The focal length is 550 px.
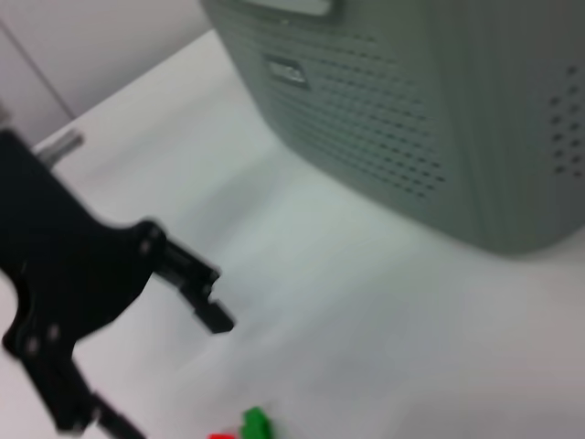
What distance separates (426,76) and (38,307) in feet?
0.635

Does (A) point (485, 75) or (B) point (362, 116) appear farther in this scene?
(B) point (362, 116)

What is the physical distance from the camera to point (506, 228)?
30.1cm

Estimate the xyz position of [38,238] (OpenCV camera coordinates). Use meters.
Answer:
(-0.102, 0.006, 0.219)

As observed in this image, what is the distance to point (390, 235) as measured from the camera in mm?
375

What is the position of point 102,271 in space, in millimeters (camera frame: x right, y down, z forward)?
(-83, 21, 238)

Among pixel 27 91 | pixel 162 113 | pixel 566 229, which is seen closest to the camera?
pixel 566 229

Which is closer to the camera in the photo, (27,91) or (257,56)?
(257,56)

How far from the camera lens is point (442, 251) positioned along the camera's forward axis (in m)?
0.347

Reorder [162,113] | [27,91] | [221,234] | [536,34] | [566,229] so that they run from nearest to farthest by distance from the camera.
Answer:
1. [536,34]
2. [566,229]
3. [221,234]
4. [162,113]
5. [27,91]

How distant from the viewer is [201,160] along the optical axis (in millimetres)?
554

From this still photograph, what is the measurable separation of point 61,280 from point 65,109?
2.249 ft

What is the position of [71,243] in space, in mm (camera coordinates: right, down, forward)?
(-93, 9, 229)

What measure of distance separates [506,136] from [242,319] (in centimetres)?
20.5

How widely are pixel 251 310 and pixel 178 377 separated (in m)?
0.063

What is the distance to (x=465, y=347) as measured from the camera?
294mm

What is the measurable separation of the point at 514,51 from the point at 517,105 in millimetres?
28

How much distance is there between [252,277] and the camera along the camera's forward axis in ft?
1.311

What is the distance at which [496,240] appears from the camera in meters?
0.313

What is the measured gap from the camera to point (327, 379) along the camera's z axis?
31.3 centimetres

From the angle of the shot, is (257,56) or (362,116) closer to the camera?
(362,116)

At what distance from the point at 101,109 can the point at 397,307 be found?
58.9 centimetres

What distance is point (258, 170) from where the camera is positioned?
0.498m
